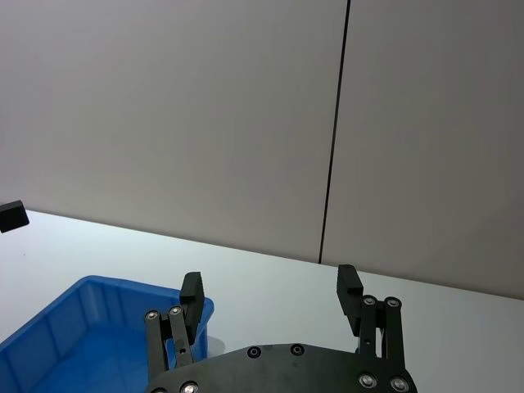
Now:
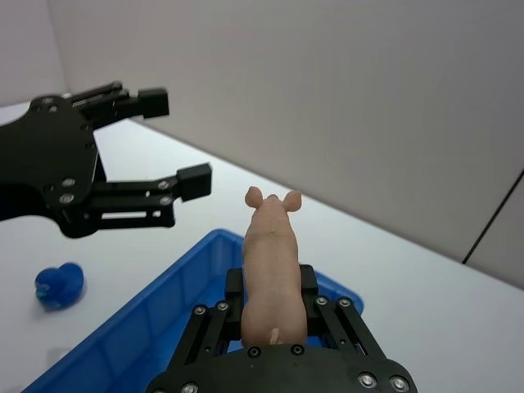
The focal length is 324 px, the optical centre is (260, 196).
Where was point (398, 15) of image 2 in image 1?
[212, 83]
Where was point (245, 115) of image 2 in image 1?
[119, 178]
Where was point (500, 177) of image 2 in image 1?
[316, 187]
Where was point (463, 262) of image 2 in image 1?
[319, 262]
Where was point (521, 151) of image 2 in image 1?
[321, 165]
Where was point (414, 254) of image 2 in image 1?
[279, 264]
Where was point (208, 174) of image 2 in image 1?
[21, 207]
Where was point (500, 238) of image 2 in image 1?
[334, 234]
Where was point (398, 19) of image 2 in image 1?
[213, 86]
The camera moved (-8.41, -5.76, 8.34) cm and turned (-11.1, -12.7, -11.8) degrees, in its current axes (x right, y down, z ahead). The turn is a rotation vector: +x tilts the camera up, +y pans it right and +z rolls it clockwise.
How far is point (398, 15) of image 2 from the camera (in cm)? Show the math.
Match in image 1: (212, 83)
Lens distortion: small
Corrected for the turn = (212, 83) rotated by (11.1, 12.7, 11.8) degrees = (316, 6)
Shift in x = 316 − 398 = -82 px
Pixels from centre = 316 − 260 = 56 px
Depth = (focal length × move right − pixels from centre × move ahead) / shift = (324 × (-8.41) − 56 × 8.34) / (-82) = (-2724.84 − 467.04) / (-82) = -3191.88 / (-82) = 38.9 cm
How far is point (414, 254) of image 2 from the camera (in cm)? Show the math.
Match in image 1: (279, 264)
Lens distortion: small
Corrected for the turn = (279, 264) rotated by (11.1, 12.7, 11.8) degrees = (343, 212)
Shift in x = 343 − 414 = -71 px
Pixels from centre = 343 − 260 = 83 px
Depth = (focal length × move right − pixels from centre × move ahead) / shift = (324 × (-8.41) − 83 × 8.34) / (-71) = (-2724.84 − 692.22) / (-71) = -3417.06 / (-71) = 48.1 cm
